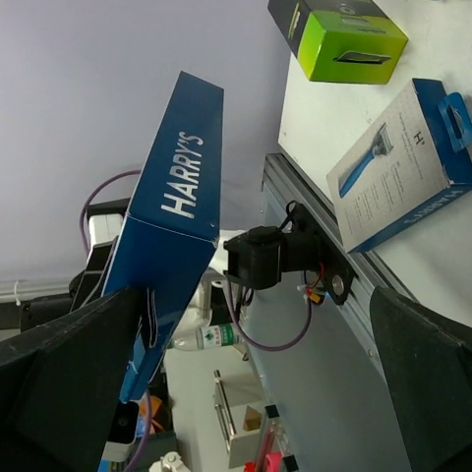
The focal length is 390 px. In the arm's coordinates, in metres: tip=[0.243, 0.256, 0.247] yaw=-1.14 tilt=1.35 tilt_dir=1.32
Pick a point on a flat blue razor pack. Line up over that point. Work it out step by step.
Flat blue razor pack: at (405, 162)
Where the gripper would land: (248, 283)
Error right in the image ≈ -0.182 m (measured parallel to the ground, though from here the point appears right of the landing spot)
Error up in the image ≈ 0.043 m
Image right, in the arm's axes = (cos(yaw), sin(yaw)) = (cos(-1.14), sin(-1.14)) = (0.418, -0.909)
Image up, in the arm's axes = (-sin(yaw), cos(yaw)) = (0.909, 0.418)
Move = error right × image right + error up × image up = -0.182 × (0.418, -0.909) + 0.043 × (0.909, 0.418) = (-0.037, 0.183) m
Goal = tip + move = (0.243, 0.256) + (-0.037, 0.183) = (0.206, 0.439) m
Length of the move = √((-0.037)² + 0.183²) = 0.187 m
Lined up before the move (within 0.02 m)? 0.187 ≥ 0.02, so no
